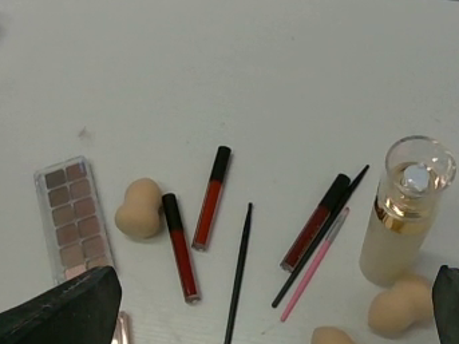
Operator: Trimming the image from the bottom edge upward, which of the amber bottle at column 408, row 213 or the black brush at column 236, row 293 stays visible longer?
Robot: the amber bottle
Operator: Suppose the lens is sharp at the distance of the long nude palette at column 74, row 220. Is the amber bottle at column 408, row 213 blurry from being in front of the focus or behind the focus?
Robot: in front of the focus
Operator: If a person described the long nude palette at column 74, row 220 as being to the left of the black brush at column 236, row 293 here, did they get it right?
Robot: yes
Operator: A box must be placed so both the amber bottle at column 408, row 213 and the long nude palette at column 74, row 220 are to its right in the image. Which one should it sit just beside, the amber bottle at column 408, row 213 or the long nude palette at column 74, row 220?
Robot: the long nude palette
